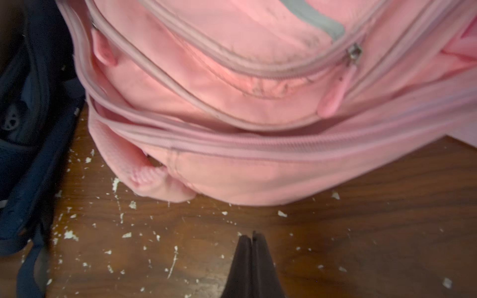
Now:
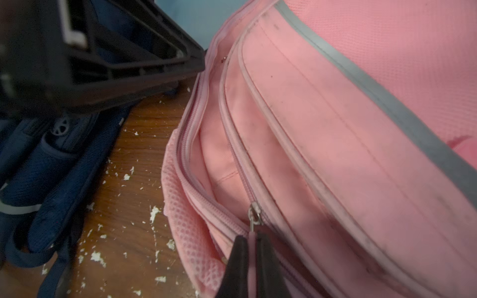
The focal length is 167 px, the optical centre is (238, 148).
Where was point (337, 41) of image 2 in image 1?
out of view
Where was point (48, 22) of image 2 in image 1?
out of view
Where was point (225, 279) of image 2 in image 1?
on the gripper
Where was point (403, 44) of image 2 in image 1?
out of view
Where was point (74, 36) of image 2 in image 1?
out of view
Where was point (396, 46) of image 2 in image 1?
out of view
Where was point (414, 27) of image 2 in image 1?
out of view
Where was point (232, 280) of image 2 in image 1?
on the gripper
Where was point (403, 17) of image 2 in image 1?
out of view
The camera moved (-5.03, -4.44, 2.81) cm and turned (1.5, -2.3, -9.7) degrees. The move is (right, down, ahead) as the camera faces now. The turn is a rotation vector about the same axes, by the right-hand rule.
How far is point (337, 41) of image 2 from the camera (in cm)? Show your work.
Same point in image 1: out of view, so can't triangulate
Depth ≈ 10.7 cm
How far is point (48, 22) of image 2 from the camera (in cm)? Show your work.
Same point in image 1: out of view, so can't triangulate
Depth ≈ 7.2 cm
